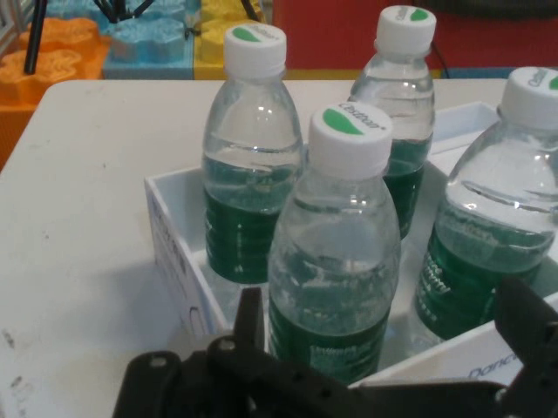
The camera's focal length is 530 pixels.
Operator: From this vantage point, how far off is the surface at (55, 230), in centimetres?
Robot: Approximately 42.2 centimetres.
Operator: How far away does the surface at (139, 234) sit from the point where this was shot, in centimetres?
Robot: The surface at (139, 234) sits about 42.4 centimetres away.
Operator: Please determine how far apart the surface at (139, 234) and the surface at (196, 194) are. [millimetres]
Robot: It's about 81 millimetres.
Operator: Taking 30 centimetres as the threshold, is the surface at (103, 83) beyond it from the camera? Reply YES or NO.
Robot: YES
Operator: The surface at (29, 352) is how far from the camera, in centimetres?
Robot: Depth: 33.2 centimetres.
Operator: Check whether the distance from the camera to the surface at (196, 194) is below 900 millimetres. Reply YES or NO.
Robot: YES
